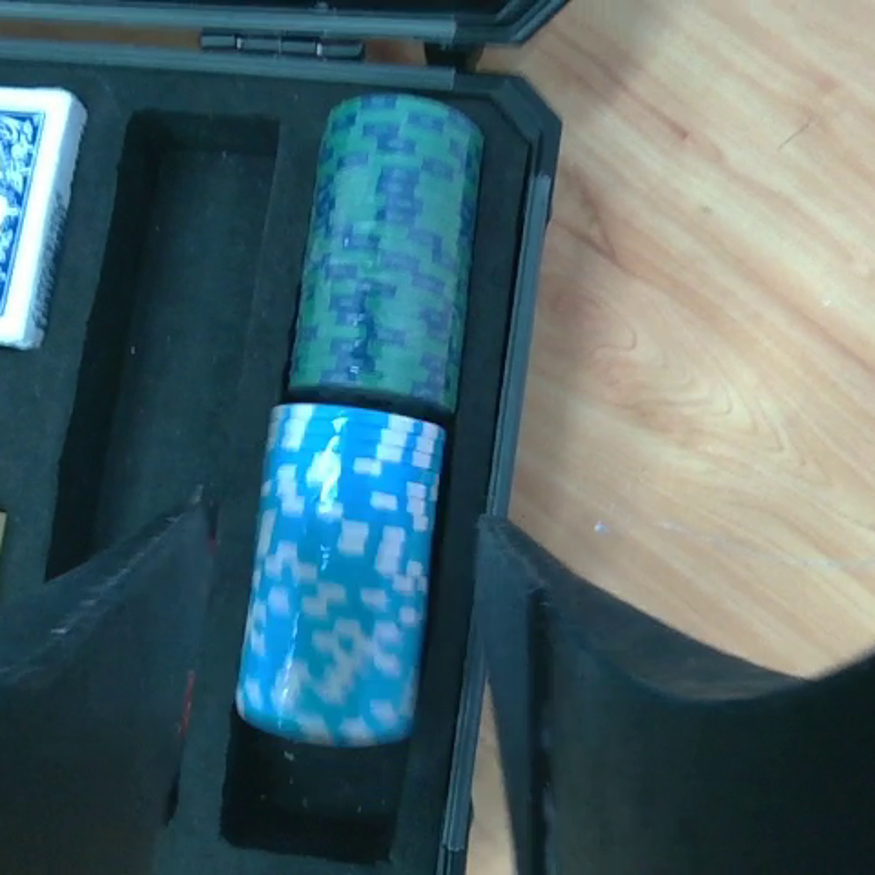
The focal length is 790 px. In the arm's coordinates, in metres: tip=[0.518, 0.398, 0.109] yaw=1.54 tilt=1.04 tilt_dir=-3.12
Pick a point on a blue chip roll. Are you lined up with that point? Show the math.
Blue chip roll: at (352, 460)
Spot straight below the gripper: (350, 530)
Offset right in the image ~ 0.002 m
Offset up in the image ~ 0.014 m
Image right, in the arm's axes = (cos(yaw), sin(yaw)) = (cos(1.54), sin(1.54)) = (0.031, 1.000)
Image up, in the arm's axes = (-sin(yaw), cos(yaw)) = (-1.000, 0.031)
Move = offset right * image right + offset up * image up = 0.002 * (0.031, 1.000) + 0.014 * (-1.000, 0.031) = (-0.014, 0.002) m
New position = tip + move = (0.518, 0.398) + (-0.014, 0.002) = (0.504, 0.400) m
Length of the move = sqrt((-0.014)**2 + 0.002**2) = 0.014 m
Lined up (within 0.02 m)? 0.014 < 0.02, so yes
